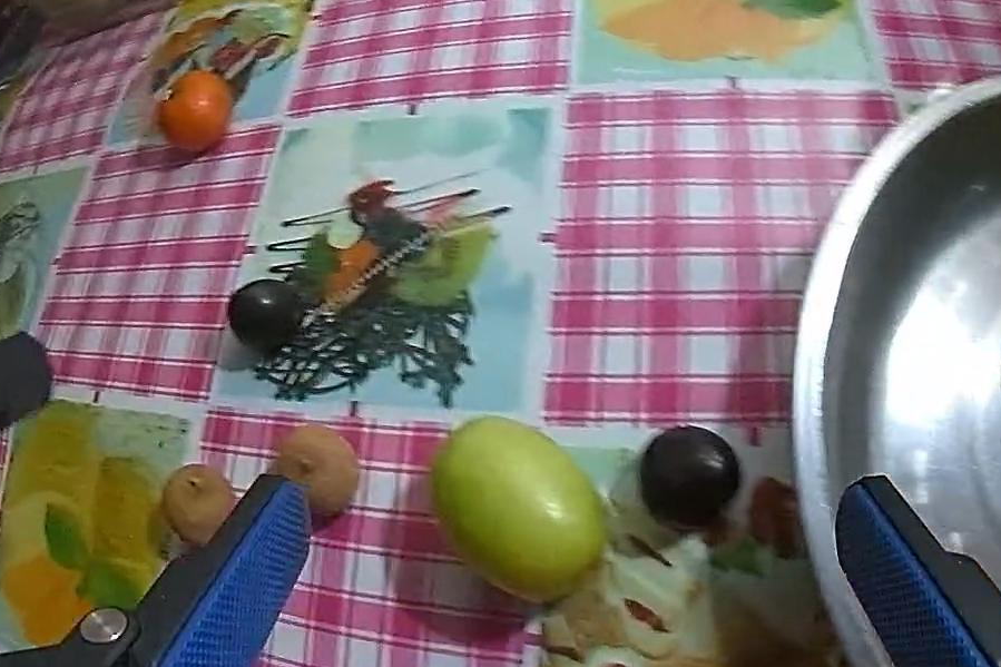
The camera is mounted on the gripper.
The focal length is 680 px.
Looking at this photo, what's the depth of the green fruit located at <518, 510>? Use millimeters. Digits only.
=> 154
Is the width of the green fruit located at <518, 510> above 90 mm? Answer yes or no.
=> no
